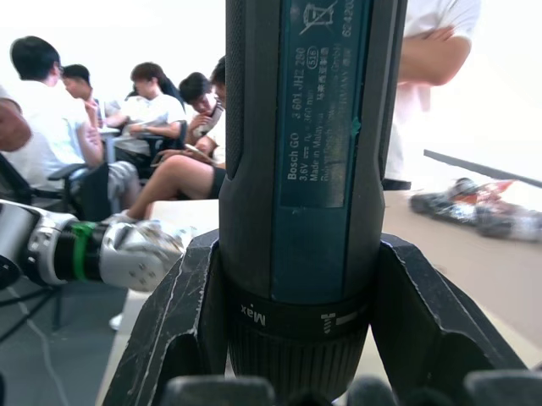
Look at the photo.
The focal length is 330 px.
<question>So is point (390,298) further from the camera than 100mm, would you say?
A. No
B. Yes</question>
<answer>A</answer>
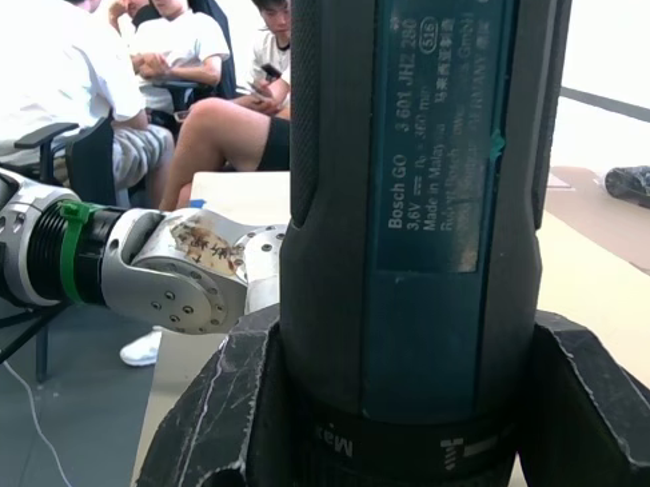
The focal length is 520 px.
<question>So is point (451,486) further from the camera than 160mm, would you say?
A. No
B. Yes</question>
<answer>A</answer>
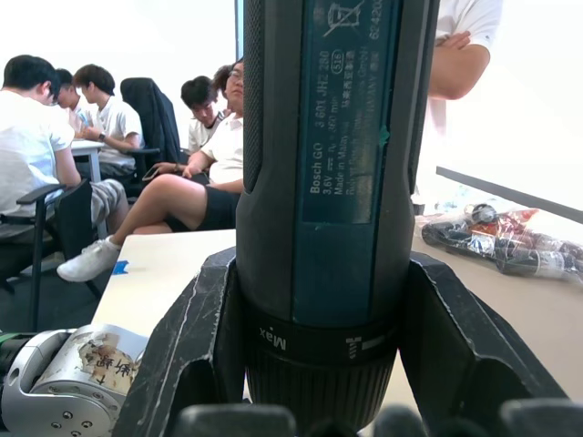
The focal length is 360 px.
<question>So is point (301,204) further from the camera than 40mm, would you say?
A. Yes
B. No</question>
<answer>A</answer>
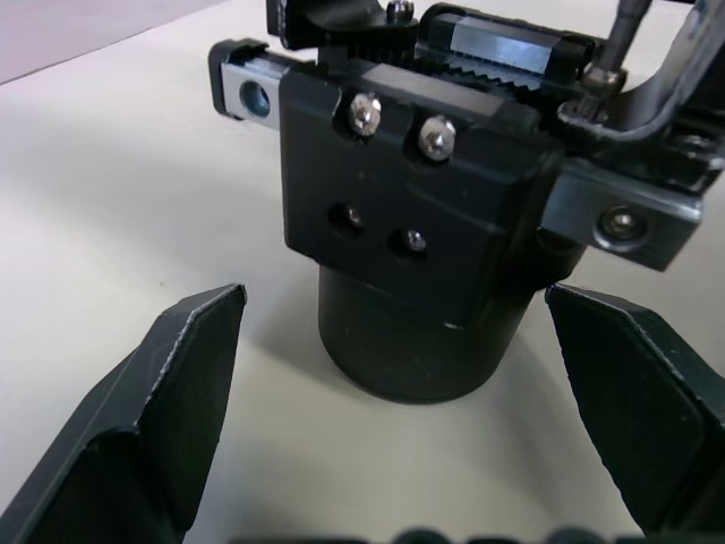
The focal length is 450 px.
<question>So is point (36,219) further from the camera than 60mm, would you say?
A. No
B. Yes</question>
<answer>B</answer>
